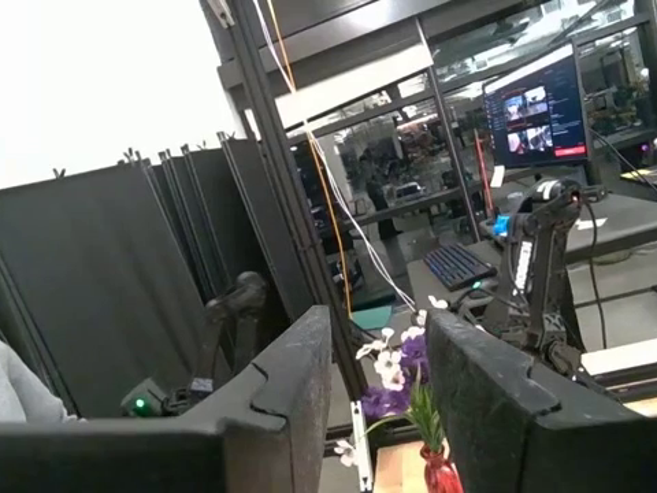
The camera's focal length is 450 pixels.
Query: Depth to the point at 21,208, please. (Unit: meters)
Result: 2.035 meters
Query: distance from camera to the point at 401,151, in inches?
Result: 137.2 inches
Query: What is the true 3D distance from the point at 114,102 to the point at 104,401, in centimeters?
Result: 168.7 centimeters
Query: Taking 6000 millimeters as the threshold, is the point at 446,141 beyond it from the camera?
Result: Nope
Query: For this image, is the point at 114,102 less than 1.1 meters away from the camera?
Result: Nope
